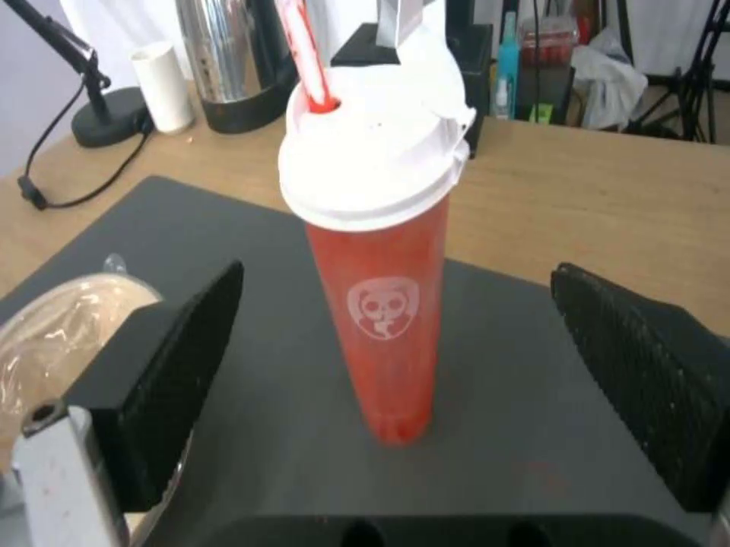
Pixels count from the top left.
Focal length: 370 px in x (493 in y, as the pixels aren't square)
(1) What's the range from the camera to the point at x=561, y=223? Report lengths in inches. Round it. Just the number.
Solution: 16
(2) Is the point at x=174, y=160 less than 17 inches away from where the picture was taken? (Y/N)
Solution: N.
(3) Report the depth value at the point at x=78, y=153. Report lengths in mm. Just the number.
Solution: 635
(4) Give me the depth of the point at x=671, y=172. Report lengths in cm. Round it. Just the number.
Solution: 43
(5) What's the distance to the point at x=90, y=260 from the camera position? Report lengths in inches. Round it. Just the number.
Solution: 18
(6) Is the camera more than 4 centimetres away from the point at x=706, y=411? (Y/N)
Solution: Y.
